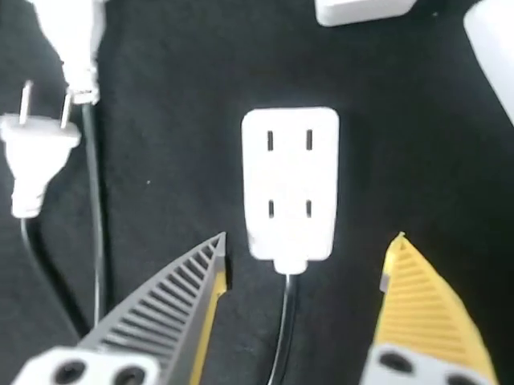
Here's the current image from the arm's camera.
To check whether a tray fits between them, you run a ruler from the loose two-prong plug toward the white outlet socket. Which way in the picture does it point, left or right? Right
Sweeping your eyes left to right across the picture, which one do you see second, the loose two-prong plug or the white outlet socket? The white outlet socket
